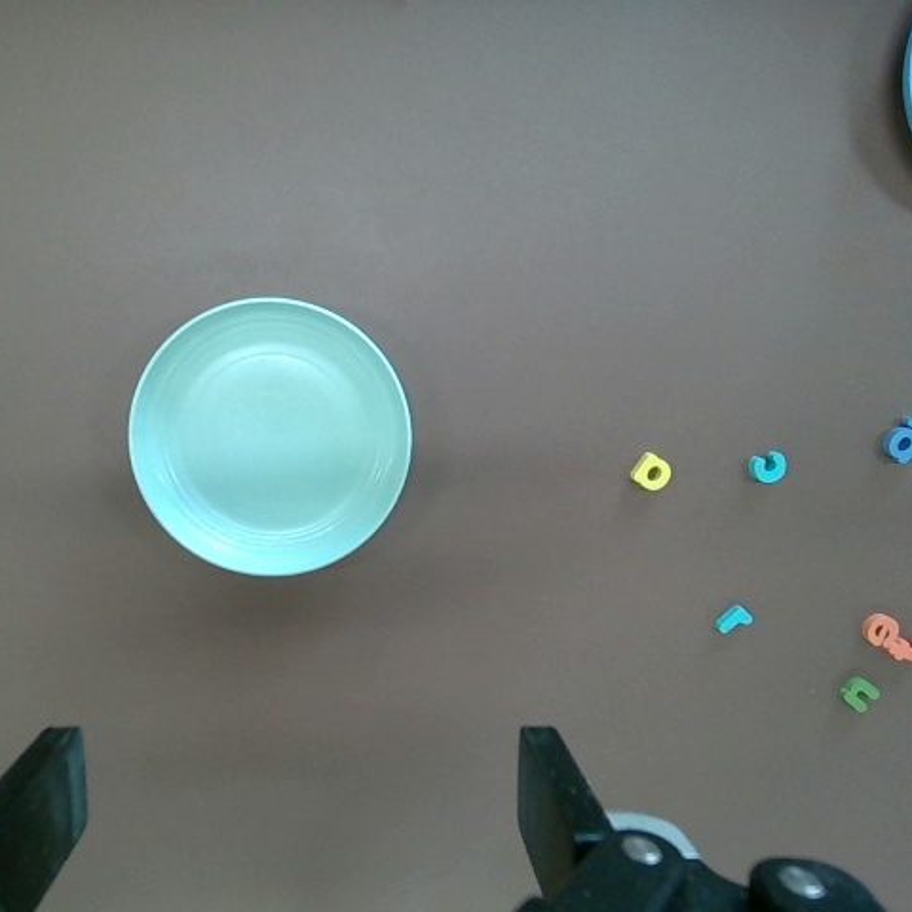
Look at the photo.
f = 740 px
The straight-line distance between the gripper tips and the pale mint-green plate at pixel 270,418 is 38 cm.
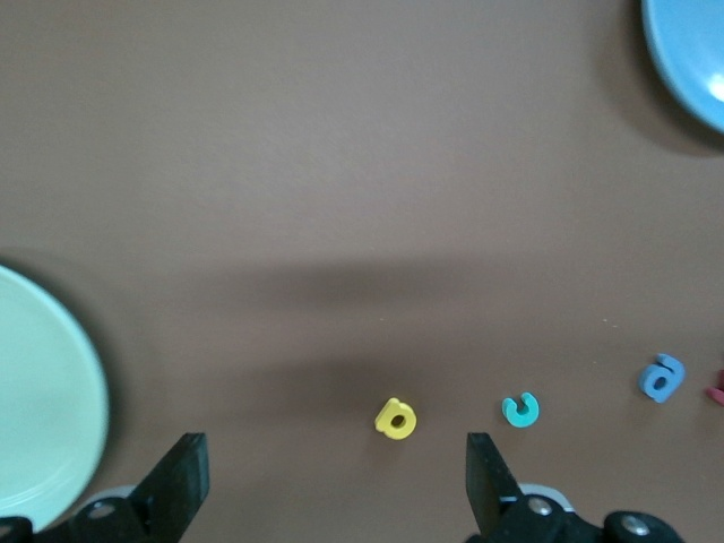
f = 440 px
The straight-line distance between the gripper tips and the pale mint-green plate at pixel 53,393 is 23 cm.
